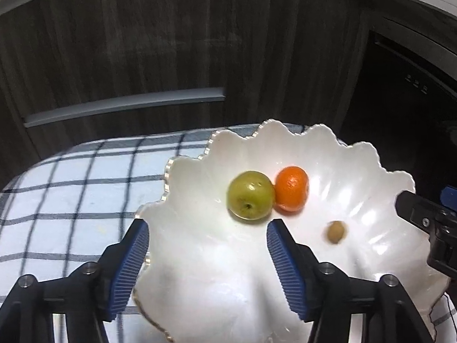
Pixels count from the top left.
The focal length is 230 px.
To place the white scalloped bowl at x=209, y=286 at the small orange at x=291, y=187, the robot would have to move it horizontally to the right in the image.
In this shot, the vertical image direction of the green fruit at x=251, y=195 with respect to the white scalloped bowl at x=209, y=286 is up.
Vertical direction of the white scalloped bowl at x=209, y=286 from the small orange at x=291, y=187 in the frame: down
